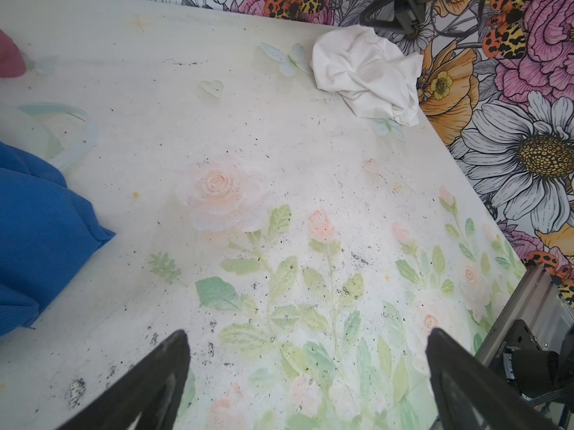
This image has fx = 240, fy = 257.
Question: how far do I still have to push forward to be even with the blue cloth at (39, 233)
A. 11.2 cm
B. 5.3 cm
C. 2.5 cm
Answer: A.

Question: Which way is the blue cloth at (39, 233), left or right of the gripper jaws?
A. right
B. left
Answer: B.

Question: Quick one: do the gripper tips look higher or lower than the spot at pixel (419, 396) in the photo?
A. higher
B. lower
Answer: A.

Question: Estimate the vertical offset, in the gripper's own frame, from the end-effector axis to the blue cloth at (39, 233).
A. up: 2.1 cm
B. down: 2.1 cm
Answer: B.

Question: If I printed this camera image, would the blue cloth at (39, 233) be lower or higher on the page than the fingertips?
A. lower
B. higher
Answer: B.

